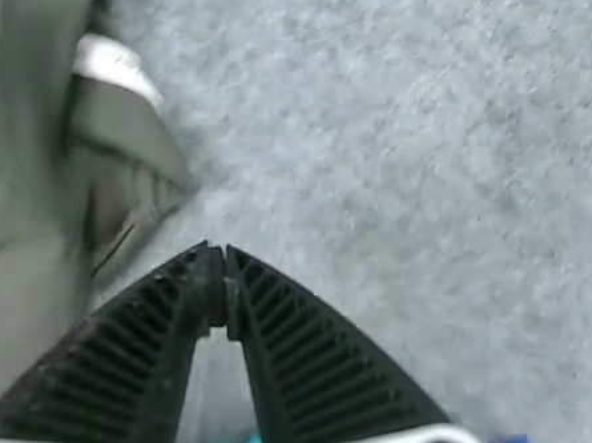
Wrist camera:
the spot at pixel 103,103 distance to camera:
17 centimetres
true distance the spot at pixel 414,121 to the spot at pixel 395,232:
4 centimetres
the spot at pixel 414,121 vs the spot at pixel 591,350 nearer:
The spot at pixel 414,121
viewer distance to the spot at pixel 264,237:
21 centimetres
